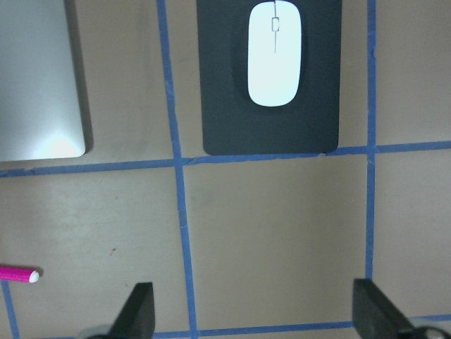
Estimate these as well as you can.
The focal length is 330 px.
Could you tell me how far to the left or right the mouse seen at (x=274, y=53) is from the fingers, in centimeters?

right by 4.0

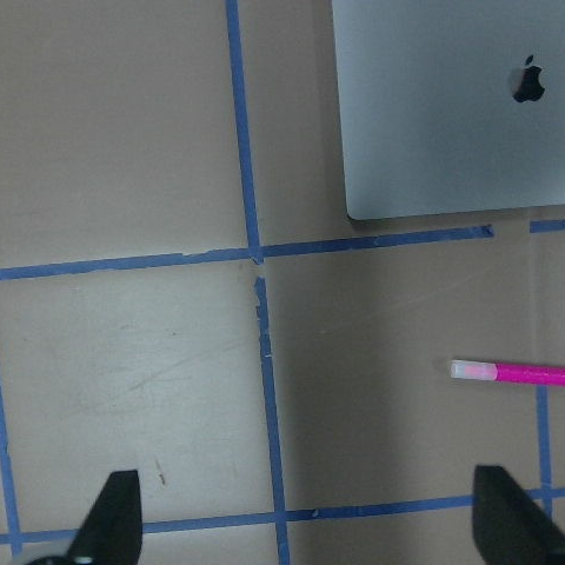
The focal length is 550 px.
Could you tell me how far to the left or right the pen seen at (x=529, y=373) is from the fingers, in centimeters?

right by 21.9

